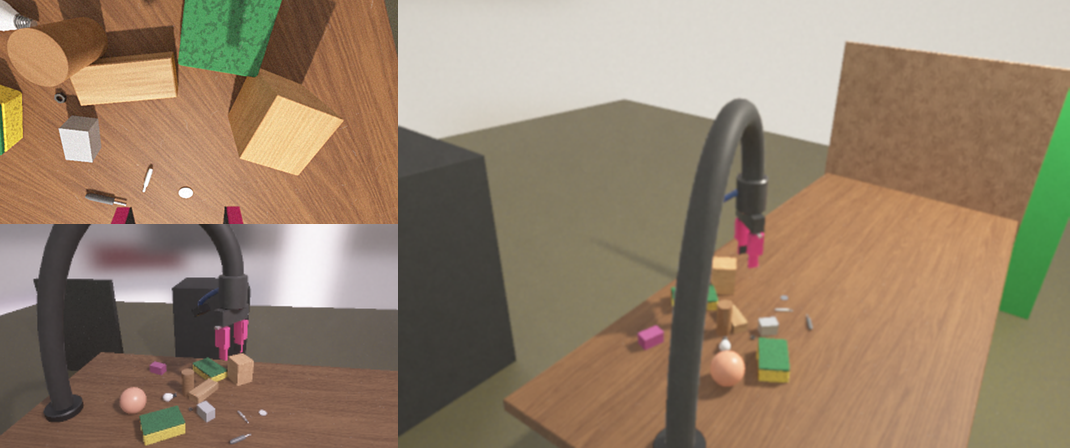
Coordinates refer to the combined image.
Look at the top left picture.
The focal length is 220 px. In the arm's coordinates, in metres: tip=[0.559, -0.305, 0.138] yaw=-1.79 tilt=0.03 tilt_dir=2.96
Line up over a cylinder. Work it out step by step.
Cylinder: pixel (56, 49)
Going straight down, the gripper lands at: (185, 120)
Error right in the picture ≈ -0.072 m
Error up in the picture ≈ 0.089 m
Picture right, in the arm's axes = (cos(yaw), sin(yaw)) = (cos(-1.79), sin(-1.79)) = (-0.217, -0.976)
Picture up, in the arm's axes = (-sin(yaw), cos(yaw)) = (0.976, -0.217)
Move = error right · picture right + error up · picture up = -0.072 · (-0.217, -0.976) + 0.089 · (0.976, -0.217) = (0.102, 0.051) m
Target = tip + move = (0.559, -0.305) + (0.102, 0.051) = (0.661, -0.254) m
Distance to move = √(0.102² + 0.051²) = 0.114 m
Already lined up (within 0.02 m)? 0.114 ≥ 0.02, so no
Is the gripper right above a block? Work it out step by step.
Block: pixel (126, 79)
Going straight down, the gripper lands at: (185, 120)
Error right in the picture ≈ -0.049 m
Error up in the picture ≈ 0.055 m
Picture right, in the arm's axes = (cos(yaw), sin(yaw)) = (cos(-1.79), sin(-1.79)) = (-0.217, -0.976)
Picture up, in the arm's axes = (-sin(yaw), cos(yaw)) = (0.976, -0.217)
Move = error right · picture right + error up · picture up = -0.049 · (-0.217, -0.976) + 0.055 · (0.976, -0.217) = (0.064, 0.036) m
Target = tip + move = (0.559, -0.305) + (0.064, 0.036) = (0.623, -0.269) m
Distance to move = √(0.064² + 0.036²) = 0.073 m
Lined up (within 0.02 m)? 0.073 ≥ 0.02, so no
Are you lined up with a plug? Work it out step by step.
Plug: pixel (148, 179)
Going straight down, the gripper lands at: (185, 120)
Error right in the picture ≈ -0.051 m
Error up in the picture ≈ -0.081 m
Picture right, in the arm's axes = (cos(yaw), sin(yaw)) = (cos(-1.79), sin(-1.79)) = (-0.217, -0.976)
Picture up, in the arm's axes = (-sin(yaw), cos(yaw)) = (0.976, -0.217)
Move = error right · picture right + error up · picture up = -0.051 · (-0.217, -0.976) + (-0.081) · (0.976, -0.217) = (-0.068, 0.067) m
Target = tip + move = (0.559, -0.305) + (-0.068, 0.067) = (0.491, -0.238) m
Distance to move = √((-0.068)² + 0.067²) = 0.095 m
Lined up (within 0.02 m)? 0.095 ≥ 0.02, so no
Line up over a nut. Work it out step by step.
Nut: pixel (58, 99)
Going straight down, the gripper lands at: (185, 120)
Error right in the picture ≈ -0.130 m
Error up in the picture ≈ 0.027 m
Picture right, in the arm's axes = (cos(yaw), sin(yaw)) = (cos(-1.79), sin(-1.79)) = (-0.217, -0.976)
Picture up, in the arm's axes = (-sin(yaw), cos(yaw)) = (0.976, -0.217)
Move = error right · picture right + error up · picture up = -0.130 · (-0.217, -0.976) + 0.027 · (0.976, -0.217) = (0.055, 0.121) m
Target = tip + move = (0.559, -0.305) + (0.055, 0.121) = (0.614, -0.184) m
Distance to move = √(0.055² + 0.121²) = 0.133 m
Already lined up (within 0.02 m)? 0.133 ≥ 0.02, so no
